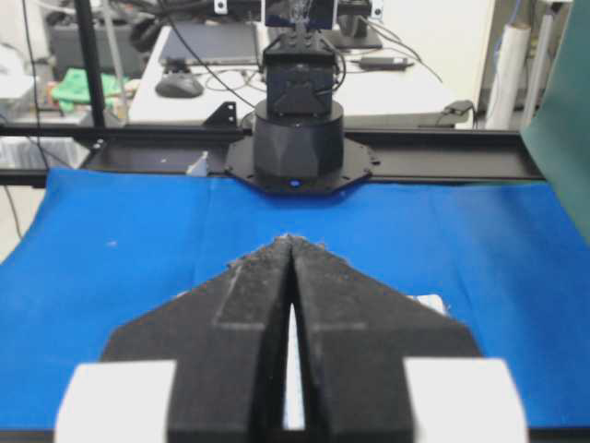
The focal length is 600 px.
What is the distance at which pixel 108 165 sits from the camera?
834 mm

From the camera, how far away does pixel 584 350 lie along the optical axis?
54.1cm

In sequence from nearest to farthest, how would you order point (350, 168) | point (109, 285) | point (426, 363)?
point (426, 363)
point (109, 285)
point (350, 168)

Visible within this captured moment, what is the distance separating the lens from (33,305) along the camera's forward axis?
1.868 ft

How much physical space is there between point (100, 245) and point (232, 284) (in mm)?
583

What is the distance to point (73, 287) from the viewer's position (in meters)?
0.596

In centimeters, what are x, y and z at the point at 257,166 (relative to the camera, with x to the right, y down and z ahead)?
(-4.6, -8.6, 81.5)

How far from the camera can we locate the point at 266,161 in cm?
79.4

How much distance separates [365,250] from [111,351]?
601 millimetres

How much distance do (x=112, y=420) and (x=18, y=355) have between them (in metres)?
0.490

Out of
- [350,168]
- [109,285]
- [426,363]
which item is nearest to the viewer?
[426,363]

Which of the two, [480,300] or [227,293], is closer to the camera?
[227,293]

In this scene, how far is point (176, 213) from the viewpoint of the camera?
2.383ft

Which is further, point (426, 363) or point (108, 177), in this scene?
point (108, 177)

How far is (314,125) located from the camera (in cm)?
75.6

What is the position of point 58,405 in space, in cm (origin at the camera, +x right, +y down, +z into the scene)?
(-3.0, 2.3, 7.7)

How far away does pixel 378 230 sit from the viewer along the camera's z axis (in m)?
0.712

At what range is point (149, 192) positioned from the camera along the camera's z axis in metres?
0.768

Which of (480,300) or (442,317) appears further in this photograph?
(480,300)

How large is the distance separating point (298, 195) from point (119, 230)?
22.6 cm

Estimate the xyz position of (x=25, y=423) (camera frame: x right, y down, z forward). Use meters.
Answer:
(-0.201, 0.146, 0.453)

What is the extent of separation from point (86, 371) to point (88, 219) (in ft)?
2.177
